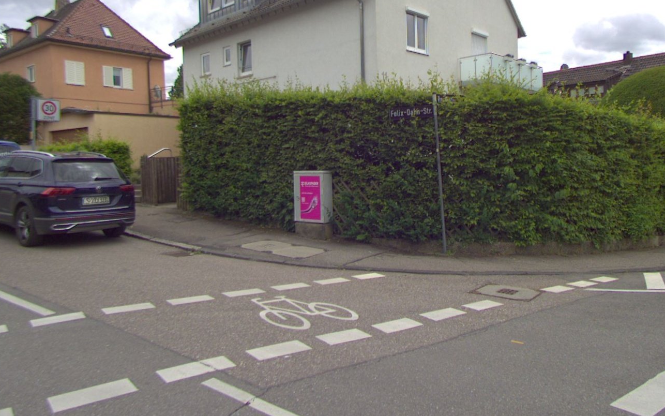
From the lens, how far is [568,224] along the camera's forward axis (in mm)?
9670

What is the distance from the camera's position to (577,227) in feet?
32.9

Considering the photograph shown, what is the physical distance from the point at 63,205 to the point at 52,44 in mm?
27357

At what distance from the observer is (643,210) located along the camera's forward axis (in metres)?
11.1

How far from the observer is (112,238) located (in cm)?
1036

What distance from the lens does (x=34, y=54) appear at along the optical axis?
3279cm

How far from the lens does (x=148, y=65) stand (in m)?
36.3

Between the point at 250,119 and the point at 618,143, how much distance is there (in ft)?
26.2

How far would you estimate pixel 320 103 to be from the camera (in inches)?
391

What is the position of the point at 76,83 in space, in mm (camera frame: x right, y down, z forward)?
(-16225, -7649, 32658)

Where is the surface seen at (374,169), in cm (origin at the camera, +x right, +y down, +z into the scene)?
(81, -70, 974)

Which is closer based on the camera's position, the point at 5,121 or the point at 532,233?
the point at 532,233

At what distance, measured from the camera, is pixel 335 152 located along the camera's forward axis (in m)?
9.84

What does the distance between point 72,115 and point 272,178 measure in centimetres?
2090

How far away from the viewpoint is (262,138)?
10.9 m

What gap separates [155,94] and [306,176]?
29.4 meters

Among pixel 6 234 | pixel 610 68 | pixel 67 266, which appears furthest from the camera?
pixel 610 68

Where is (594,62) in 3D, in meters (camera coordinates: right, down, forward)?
(22.94, -12.23, 43.33)

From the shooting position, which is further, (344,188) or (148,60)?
(148,60)

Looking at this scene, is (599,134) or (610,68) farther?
(610,68)

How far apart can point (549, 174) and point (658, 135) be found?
3934 millimetres

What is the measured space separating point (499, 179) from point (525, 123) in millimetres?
1085

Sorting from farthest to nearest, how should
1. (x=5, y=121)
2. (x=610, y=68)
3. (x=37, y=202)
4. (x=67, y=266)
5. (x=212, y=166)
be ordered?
(x=610, y=68) > (x=5, y=121) > (x=212, y=166) > (x=37, y=202) > (x=67, y=266)
